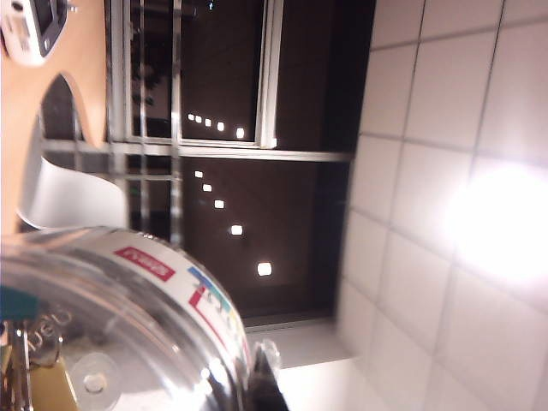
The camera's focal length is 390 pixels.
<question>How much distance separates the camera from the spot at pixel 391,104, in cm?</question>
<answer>The depth of the spot at pixel 391,104 is 248.4 cm.</answer>
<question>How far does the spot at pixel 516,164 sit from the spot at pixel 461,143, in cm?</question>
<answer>The vector from the spot at pixel 461,143 to the spot at pixel 516,164 has a length of 33.4 cm.</answer>
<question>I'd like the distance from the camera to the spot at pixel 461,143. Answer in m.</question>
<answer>Measured from the camera, the spot at pixel 461,143 is 1.944 m away.</answer>
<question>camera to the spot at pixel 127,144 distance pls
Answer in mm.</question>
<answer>The distance from the camera to the spot at pixel 127,144 is 2695 mm.</answer>
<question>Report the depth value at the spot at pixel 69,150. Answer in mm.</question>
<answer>The spot at pixel 69,150 sits 2615 mm from the camera.</answer>
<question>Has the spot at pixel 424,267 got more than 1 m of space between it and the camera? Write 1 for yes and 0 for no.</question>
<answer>1</answer>
